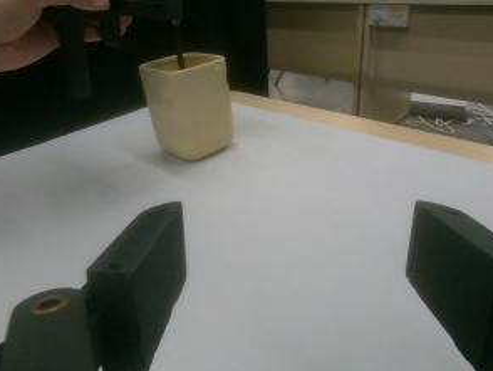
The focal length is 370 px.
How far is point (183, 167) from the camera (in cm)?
42.7
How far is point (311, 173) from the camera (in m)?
0.394
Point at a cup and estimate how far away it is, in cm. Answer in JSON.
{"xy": [186, 93], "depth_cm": 39.2}
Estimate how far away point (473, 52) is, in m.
1.336
